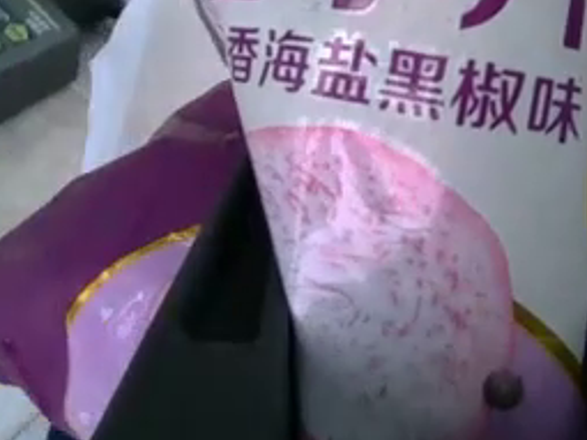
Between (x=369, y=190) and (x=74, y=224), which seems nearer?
(x=369, y=190)

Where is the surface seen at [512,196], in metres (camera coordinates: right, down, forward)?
(0.023, -0.002, 0.075)

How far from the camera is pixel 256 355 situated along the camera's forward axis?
78 mm

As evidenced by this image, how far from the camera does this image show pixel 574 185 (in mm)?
77

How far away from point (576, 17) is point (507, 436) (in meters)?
0.045

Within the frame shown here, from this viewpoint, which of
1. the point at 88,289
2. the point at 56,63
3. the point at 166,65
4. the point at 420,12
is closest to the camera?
the point at 420,12

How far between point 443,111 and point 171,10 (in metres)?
0.205

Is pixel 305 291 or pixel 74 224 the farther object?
pixel 74 224

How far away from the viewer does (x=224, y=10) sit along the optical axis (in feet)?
0.276

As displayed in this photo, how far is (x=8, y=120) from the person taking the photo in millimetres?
332

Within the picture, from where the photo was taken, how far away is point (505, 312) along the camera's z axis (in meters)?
0.077

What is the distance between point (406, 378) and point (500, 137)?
0.027 metres

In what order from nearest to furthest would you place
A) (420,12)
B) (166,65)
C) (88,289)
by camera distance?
1. (420,12)
2. (88,289)
3. (166,65)

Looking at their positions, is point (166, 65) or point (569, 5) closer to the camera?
point (569, 5)

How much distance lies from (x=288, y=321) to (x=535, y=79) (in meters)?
0.036

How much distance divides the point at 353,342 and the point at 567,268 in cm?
2.4

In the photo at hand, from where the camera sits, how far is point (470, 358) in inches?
3.04

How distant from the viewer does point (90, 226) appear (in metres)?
0.129

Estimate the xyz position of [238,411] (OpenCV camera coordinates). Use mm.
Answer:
(-5, 18, 74)

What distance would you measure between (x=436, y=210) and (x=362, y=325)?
1.4 cm

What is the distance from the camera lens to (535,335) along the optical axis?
7.8cm

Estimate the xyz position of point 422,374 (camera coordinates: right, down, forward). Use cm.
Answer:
(1.3, 1.6, 7.8)

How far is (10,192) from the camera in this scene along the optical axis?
31.5 cm
